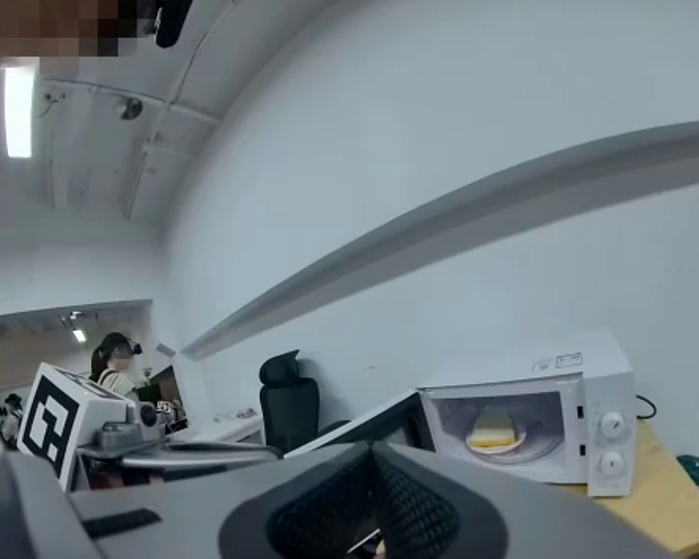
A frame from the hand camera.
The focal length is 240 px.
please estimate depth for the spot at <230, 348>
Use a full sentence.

Along the camera's viewing axis, the spot at <230, 348> is 1.809 m out.

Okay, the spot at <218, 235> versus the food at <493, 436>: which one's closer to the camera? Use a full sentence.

In this photo, of the spot at <218, 235> and the food at <493, 436>, the one closer to the camera is the food at <493, 436>.

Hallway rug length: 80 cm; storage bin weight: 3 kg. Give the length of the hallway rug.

The hallway rug is 80 cm long.

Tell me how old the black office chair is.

I can't tell the chair's age from the photo.

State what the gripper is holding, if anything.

The gripper doesn't appear to be holding anything.

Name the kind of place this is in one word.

Office

